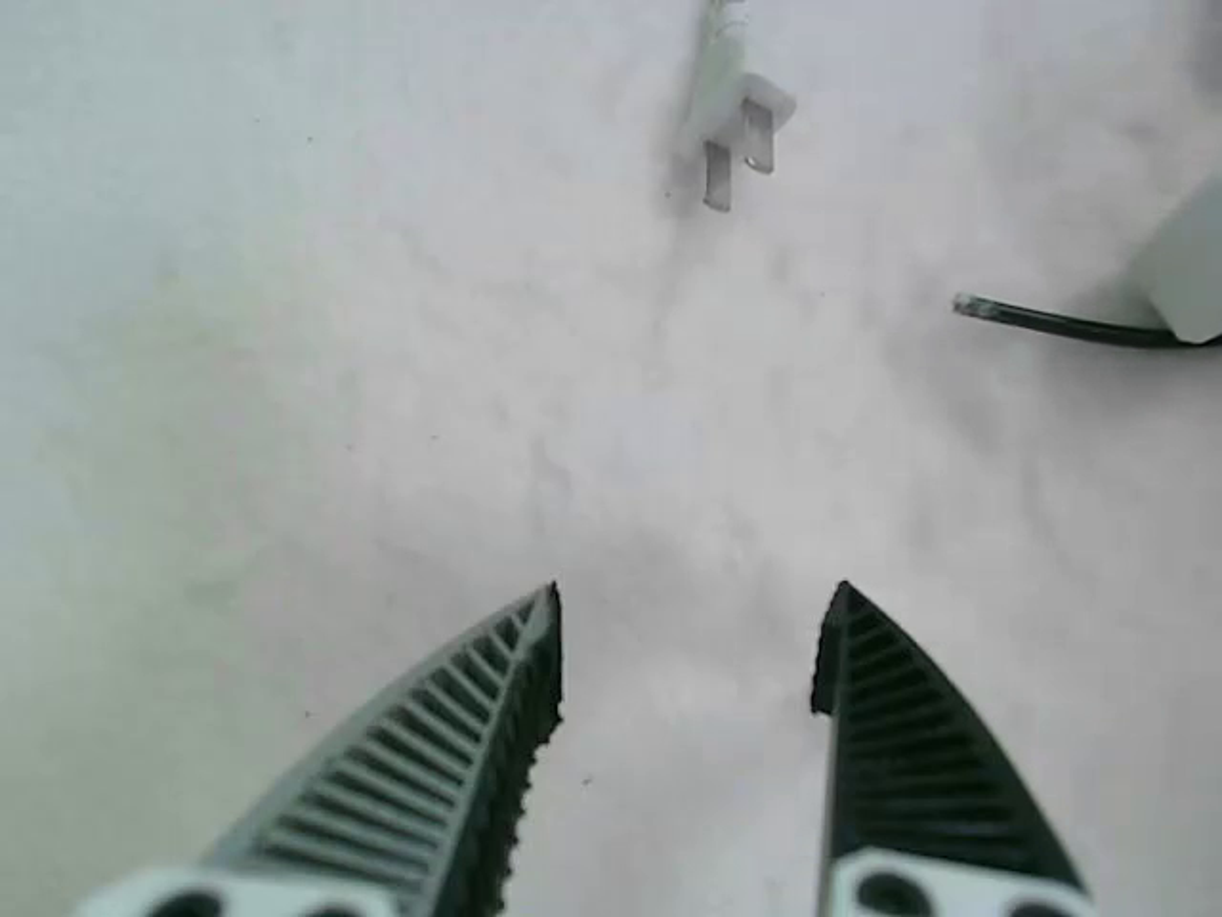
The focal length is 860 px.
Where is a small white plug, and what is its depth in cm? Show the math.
Pixel: (736, 117)
Endpoints: (685, 96), (790, 118)
Span in the image = √((790 - 685)² + (118 - 96)²) = 107 px
Actual span ≈ 2.1 cm
Depth = focal length × actual span / span in the image = 860 × 2.1 / 107 = 16.9 cm
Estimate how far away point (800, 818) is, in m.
0.151
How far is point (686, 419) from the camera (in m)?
0.164
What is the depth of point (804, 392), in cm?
16.1
